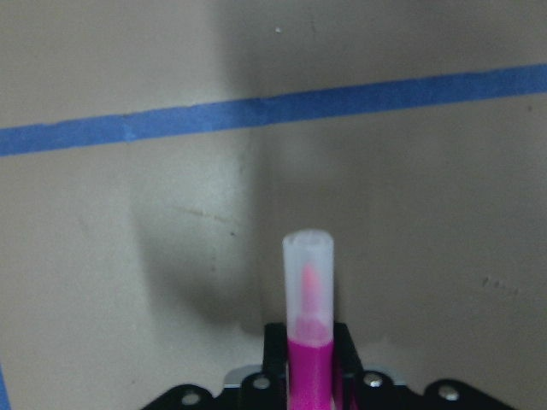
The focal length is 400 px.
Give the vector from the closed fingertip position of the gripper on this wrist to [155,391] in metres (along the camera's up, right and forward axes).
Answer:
(-0.019, -0.062, 0.002)

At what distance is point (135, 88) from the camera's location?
14.4 cm

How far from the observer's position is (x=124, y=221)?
0.497 feet

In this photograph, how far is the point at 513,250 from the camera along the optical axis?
0.15m

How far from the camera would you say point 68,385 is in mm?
162

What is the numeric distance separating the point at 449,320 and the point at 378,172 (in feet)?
0.22

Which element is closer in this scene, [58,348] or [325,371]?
[325,371]

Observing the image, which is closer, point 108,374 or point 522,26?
point 522,26

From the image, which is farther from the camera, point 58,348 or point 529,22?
point 58,348

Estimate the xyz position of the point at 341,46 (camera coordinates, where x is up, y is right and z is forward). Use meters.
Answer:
(0.057, 0.023, 0.141)

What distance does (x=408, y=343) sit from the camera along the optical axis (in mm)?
158

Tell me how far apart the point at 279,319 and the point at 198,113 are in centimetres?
8.5

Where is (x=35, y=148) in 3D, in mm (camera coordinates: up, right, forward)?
(22, -89, 147)

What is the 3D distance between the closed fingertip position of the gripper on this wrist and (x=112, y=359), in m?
0.08

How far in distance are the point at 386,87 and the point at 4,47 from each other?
5.45 inches

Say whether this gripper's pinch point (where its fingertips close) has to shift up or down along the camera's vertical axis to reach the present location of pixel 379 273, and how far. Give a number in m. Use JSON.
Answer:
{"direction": "up", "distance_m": 0.031}

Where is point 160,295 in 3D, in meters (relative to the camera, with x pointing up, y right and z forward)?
(-0.035, -0.045, 0.156)

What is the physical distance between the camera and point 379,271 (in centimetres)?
15.3

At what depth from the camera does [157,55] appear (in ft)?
0.47

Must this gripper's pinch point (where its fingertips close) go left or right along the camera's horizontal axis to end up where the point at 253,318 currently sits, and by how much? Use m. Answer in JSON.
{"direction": "left", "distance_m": 0.021}

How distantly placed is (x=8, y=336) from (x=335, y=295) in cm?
13.3

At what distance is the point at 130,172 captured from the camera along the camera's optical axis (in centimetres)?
14.8

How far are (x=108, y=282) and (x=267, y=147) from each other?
81 millimetres

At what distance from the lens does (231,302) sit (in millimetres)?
156
